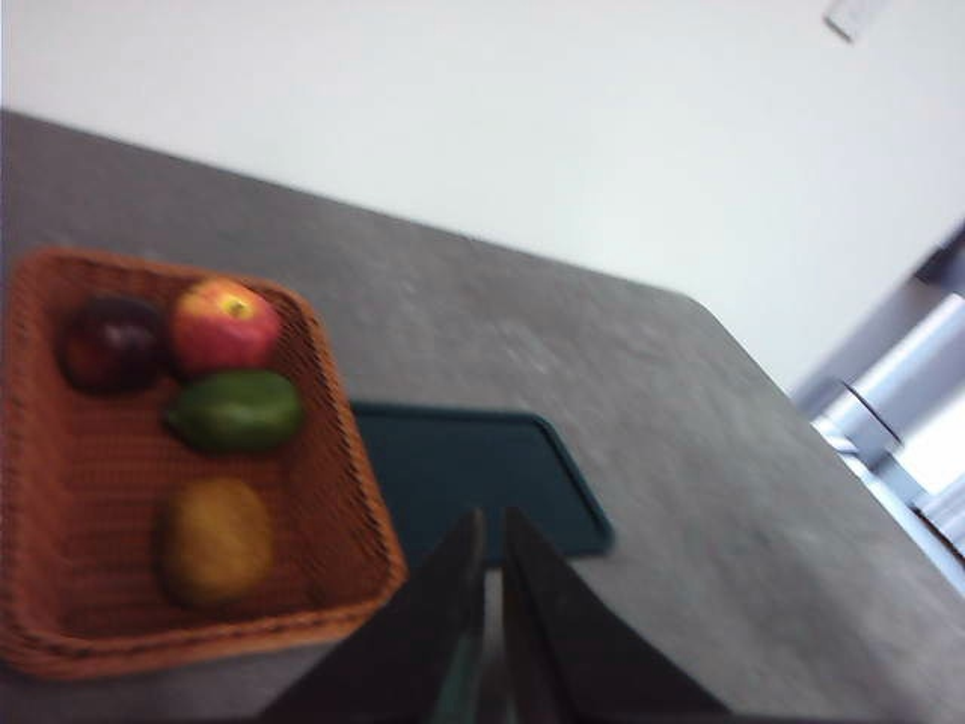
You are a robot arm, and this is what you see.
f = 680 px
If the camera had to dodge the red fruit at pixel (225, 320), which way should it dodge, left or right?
right
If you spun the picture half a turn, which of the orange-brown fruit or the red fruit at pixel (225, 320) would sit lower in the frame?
the red fruit
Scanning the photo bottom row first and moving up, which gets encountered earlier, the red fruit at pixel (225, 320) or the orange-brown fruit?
the orange-brown fruit
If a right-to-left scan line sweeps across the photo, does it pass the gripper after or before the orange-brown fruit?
before
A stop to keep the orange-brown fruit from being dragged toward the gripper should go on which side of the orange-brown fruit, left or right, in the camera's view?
right
